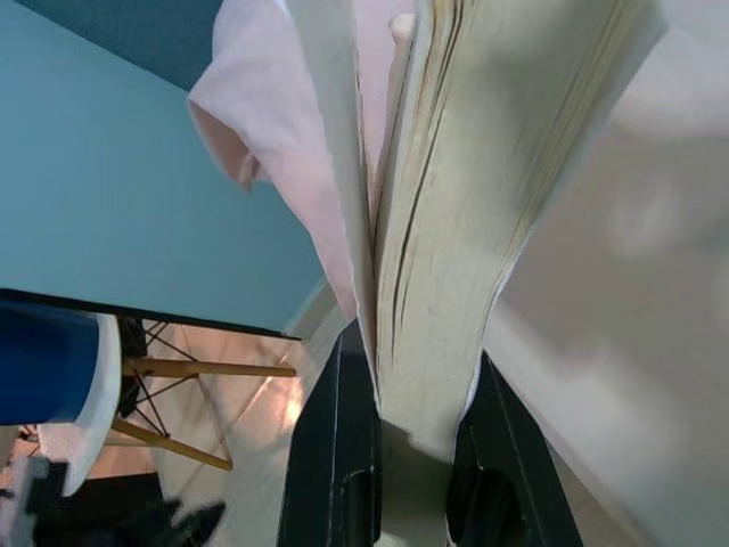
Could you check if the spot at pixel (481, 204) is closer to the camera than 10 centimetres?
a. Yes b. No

a. Yes

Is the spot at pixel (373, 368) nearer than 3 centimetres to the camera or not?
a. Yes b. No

b. No

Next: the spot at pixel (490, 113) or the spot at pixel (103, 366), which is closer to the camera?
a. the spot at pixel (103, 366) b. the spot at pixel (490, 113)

b. the spot at pixel (490, 113)

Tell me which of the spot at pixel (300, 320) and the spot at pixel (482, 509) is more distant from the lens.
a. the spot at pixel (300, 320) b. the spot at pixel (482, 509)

a. the spot at pixel (300, 320)

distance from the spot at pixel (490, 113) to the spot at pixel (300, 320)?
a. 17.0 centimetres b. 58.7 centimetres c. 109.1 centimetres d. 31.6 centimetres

c. 109.1 centimetres

